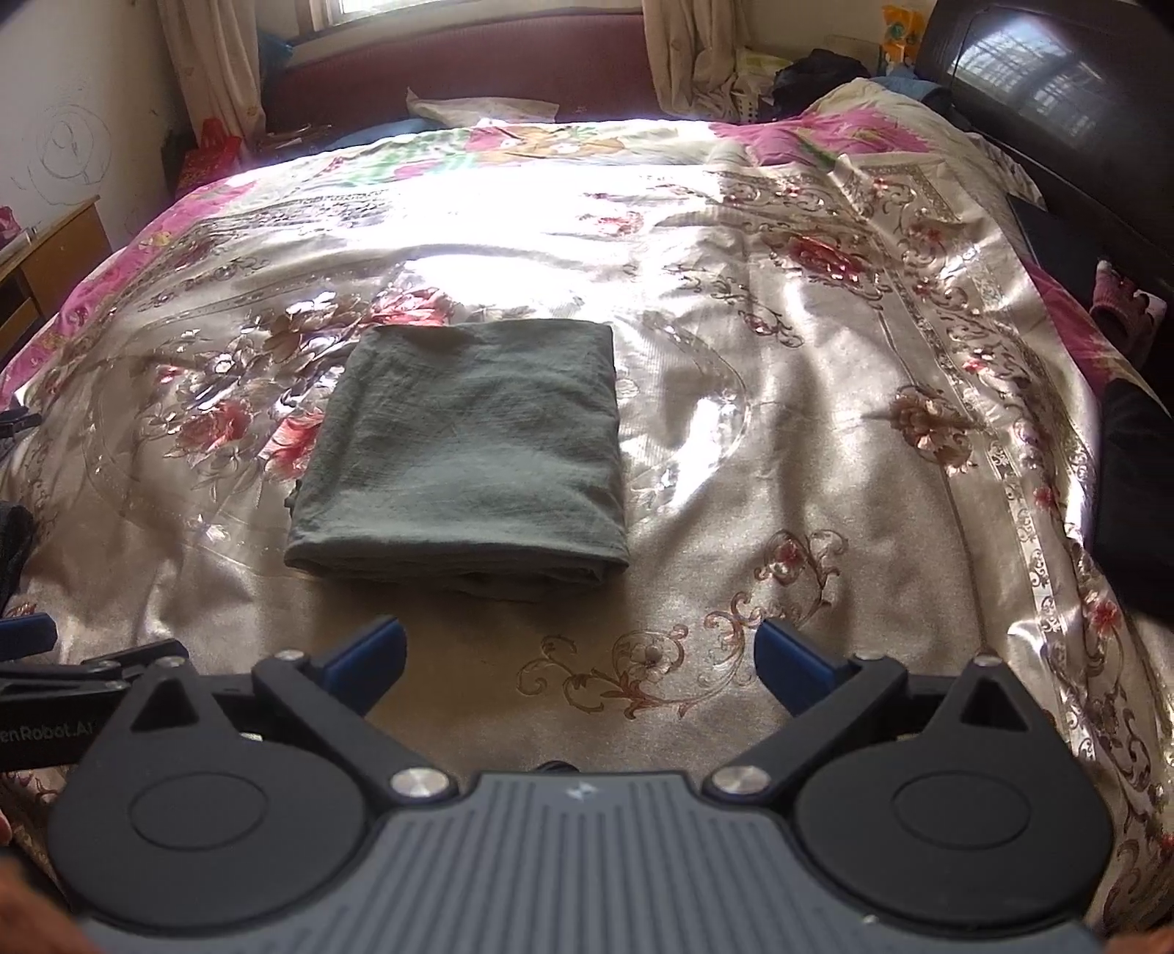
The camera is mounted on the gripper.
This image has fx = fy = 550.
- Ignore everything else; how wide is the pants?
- 198 millimeters
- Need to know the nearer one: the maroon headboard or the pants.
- The pants
